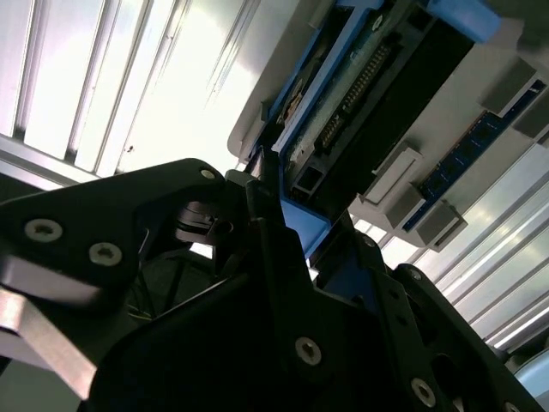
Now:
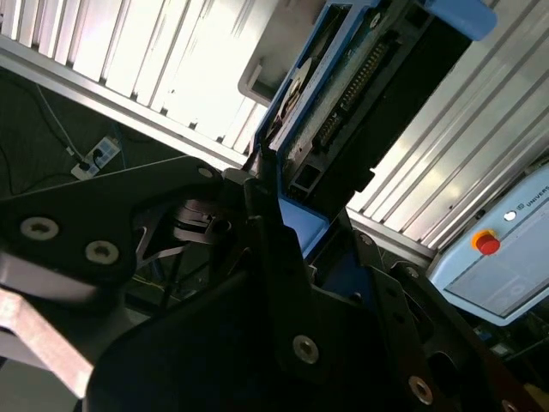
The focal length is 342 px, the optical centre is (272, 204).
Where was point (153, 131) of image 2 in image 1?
hidden
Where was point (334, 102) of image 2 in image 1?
moved
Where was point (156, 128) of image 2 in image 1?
hidden
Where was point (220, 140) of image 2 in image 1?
hidden
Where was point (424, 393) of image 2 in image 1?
on the gripper
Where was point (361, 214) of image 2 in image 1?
hidden
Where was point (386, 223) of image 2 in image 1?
hidden
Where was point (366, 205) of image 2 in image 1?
hidden
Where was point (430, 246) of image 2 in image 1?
[496, 346]
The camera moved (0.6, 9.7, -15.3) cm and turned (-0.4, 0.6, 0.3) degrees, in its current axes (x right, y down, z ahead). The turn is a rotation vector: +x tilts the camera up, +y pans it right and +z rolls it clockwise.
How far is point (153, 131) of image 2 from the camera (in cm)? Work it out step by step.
In image 1: hidden, so can't triangulate
Estimated depth ≈ 45.1 cm
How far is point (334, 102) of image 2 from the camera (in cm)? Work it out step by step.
In image 1: it moved, so can't triangulate
Estimated depth ≈ 12.1 cm
